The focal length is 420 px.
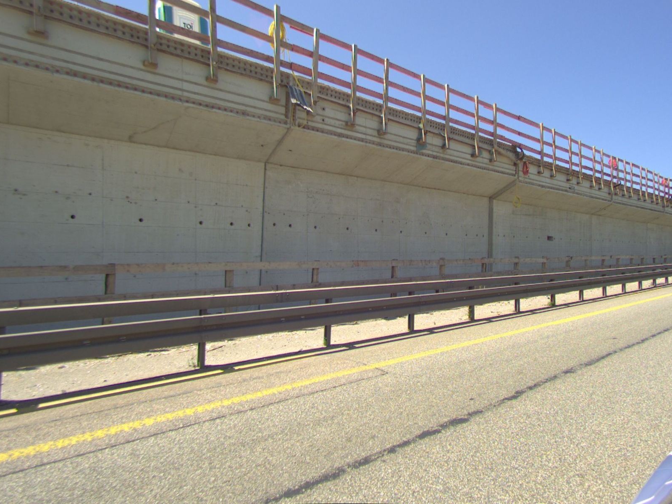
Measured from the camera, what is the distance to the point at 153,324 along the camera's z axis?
855 centimetres

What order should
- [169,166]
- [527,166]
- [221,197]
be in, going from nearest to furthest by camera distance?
[169,166]
[221,197]
[527,166]

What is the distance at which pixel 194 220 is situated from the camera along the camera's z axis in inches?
357

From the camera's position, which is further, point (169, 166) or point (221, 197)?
point (221, 197)

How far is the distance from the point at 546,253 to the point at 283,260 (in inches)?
541

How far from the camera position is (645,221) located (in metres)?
27.7

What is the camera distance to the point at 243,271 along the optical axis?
32.0 ft

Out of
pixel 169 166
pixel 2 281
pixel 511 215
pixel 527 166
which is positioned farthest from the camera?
pixel 511 215

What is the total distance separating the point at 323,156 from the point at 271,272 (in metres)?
3.11

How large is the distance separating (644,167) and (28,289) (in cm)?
2951

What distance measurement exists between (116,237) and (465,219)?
11.4m

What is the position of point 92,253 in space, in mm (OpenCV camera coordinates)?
(-4527, 27, 7901)

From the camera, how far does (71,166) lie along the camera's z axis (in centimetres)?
771

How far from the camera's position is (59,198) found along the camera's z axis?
761cm

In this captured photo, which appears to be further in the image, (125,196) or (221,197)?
(221,197)

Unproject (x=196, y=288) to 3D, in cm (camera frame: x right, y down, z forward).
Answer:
(-299, 76, 907)

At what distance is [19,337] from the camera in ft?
23.7

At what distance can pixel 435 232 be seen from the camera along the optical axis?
14.1m

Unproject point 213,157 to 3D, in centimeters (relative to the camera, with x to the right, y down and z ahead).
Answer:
(-271, -202, 934)

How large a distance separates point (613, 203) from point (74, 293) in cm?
2422

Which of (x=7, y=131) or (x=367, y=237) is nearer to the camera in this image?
(x=7, y=131)

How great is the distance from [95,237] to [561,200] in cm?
1851

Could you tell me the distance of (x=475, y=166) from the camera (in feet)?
44.8
